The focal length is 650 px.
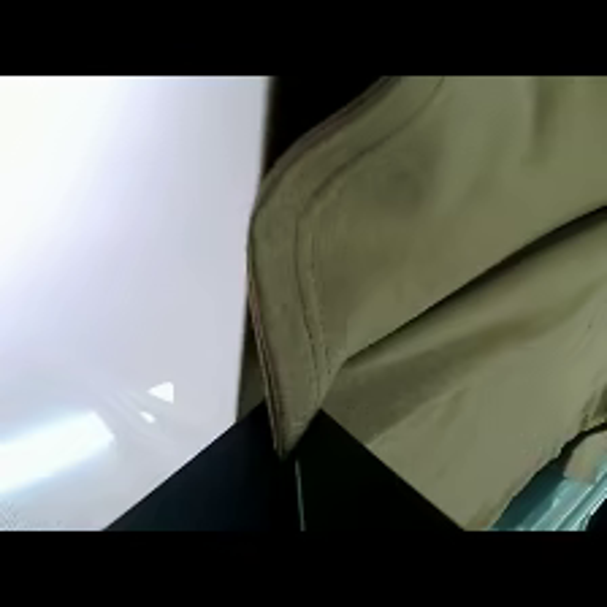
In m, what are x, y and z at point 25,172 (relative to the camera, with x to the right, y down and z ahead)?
(-0.050, -0.027, 0.126)

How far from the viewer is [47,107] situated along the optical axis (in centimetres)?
12.3

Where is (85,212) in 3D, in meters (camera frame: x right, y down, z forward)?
(-0.042, -0.021, 0.138)

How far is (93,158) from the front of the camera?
133 mm

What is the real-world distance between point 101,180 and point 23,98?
0.023 meters

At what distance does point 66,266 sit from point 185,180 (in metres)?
0.033

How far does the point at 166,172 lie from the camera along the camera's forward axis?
146 mm

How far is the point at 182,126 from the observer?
14.3 centimetres

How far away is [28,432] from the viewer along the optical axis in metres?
0.170

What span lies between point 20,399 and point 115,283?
1.58 inches

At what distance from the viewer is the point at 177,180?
148 millimetres

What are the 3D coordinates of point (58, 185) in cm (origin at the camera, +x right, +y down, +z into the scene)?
(-4.5, -2.6, 13.1)

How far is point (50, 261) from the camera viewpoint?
0.140 m

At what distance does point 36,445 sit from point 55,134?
8.8 cm

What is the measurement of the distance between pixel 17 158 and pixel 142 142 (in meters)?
0.026

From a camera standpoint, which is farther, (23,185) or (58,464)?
(58,464)

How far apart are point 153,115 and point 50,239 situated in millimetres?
34

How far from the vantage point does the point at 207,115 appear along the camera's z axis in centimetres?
14.6

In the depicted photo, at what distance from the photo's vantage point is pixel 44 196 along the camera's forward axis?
0.428 feet

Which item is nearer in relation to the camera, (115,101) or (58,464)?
(115,101)
